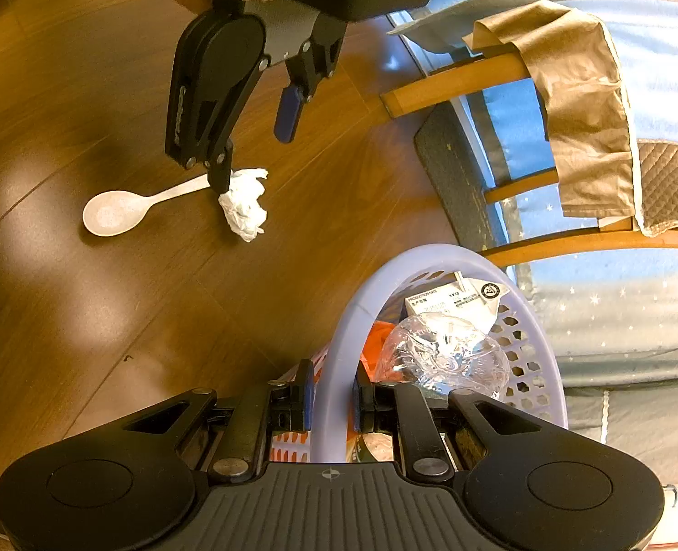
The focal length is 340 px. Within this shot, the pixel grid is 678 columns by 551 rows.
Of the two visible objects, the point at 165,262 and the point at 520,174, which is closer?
the point at 165,262

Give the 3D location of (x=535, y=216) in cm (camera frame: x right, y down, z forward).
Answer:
(59.3, -18.2, 89.9)

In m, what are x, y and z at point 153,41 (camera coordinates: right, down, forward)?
(-0.182, -0.235, 0.244)

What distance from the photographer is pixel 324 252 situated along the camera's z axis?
39.5 cm

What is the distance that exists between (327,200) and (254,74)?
10.15 inches

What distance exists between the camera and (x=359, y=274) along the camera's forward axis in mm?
437

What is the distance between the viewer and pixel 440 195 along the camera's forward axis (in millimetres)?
682

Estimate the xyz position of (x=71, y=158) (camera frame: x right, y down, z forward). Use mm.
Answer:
(-203, -92, 191)

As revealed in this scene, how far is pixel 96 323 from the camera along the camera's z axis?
0.652ft

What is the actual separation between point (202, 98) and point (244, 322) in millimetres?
209

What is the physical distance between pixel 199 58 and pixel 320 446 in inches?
6.24

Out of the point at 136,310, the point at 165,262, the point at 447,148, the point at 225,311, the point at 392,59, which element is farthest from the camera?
the point at 447,148

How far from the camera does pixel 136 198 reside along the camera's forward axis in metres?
0.227

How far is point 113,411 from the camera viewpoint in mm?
196

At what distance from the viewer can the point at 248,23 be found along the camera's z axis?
4.76 inches

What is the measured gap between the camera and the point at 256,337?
1.006 feet

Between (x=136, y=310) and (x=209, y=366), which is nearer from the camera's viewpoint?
(x=136, y=310)

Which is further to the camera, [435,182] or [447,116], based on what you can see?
[447,116]

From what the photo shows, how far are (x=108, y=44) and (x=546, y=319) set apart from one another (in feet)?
4.224

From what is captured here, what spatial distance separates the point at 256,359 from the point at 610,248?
644 millimetres

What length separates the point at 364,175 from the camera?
0.479m

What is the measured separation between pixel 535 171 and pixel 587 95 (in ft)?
1.769

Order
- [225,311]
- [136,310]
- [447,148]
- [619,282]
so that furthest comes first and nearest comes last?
[619,282] > [447,148] > [225,311] > [136,310]
